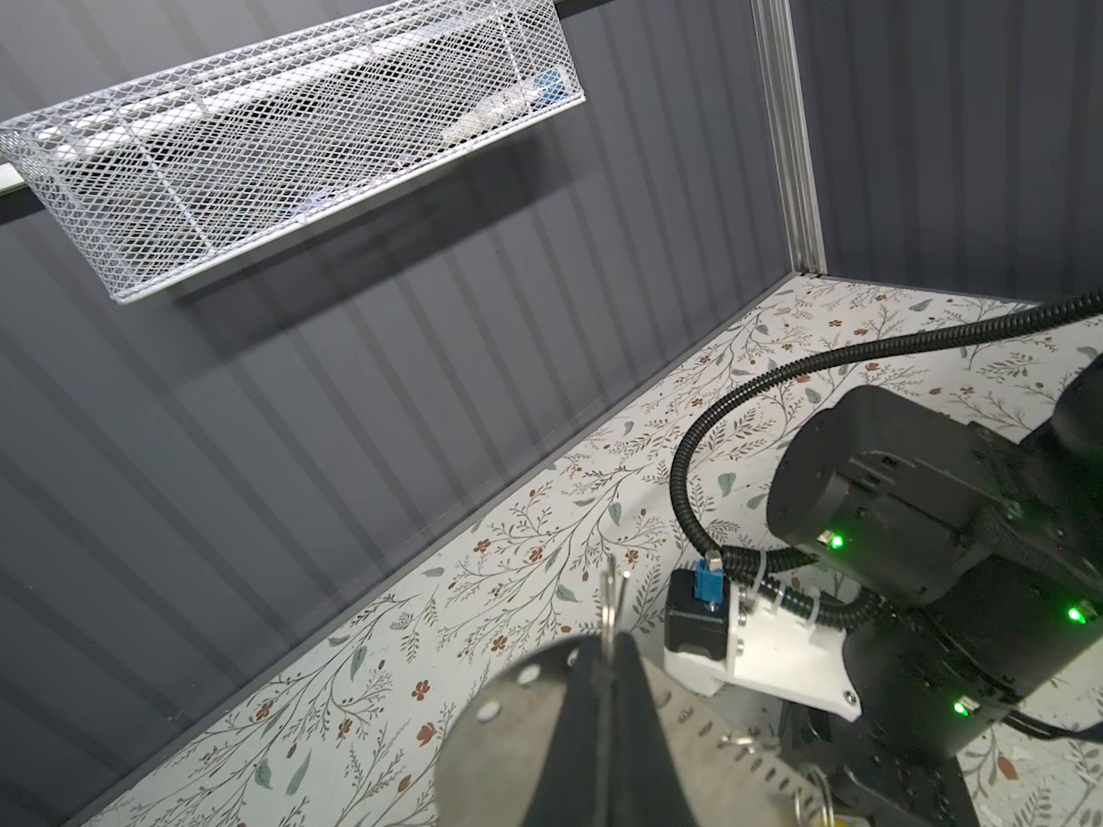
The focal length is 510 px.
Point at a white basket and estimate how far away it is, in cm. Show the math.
Location: (182, 165)
Opposite edges: (53, 215), (568, 50)
Apparent size = √((568 − 53)² + (215 − 50)²) = 541 px
Actual size ≈ 38.6 cm
Distance from the camera = focal length × actual size ÷ apparent size = 510 × 38.6 ÷ 541 = 36.4 cm
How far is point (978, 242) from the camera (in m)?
0.652
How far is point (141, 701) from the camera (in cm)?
50.4
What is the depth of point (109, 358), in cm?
43.3
